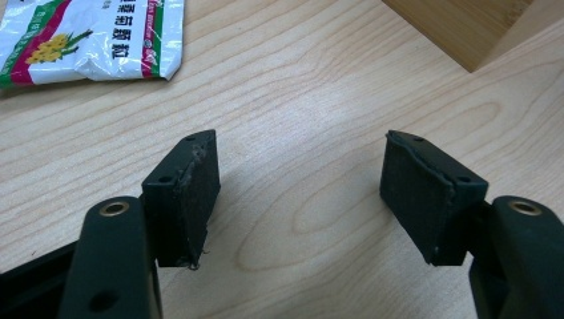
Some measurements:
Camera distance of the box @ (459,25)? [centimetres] 12.4 centimetres
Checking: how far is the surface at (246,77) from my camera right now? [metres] 0.128 metres
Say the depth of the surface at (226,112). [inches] 4.7 inches
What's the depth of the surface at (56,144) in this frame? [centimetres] 11.1 centimetres
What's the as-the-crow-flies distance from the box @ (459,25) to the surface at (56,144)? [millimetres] 173 millimetres
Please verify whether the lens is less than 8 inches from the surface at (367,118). Yes
